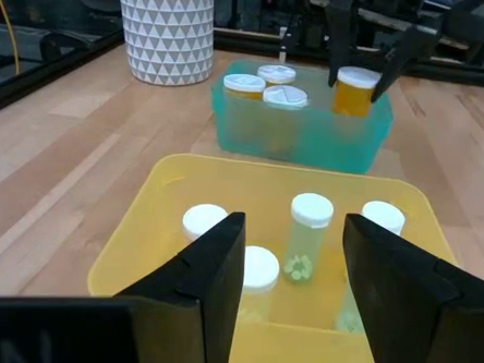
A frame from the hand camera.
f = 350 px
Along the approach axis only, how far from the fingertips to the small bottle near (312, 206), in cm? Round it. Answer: 11
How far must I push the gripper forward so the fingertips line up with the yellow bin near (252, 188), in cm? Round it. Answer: 15
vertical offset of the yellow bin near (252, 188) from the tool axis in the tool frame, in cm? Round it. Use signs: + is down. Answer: 5
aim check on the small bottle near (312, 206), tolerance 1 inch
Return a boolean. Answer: false
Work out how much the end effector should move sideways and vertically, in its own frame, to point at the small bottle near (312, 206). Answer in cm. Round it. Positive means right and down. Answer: 2, 4
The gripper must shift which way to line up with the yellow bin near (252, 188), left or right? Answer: left
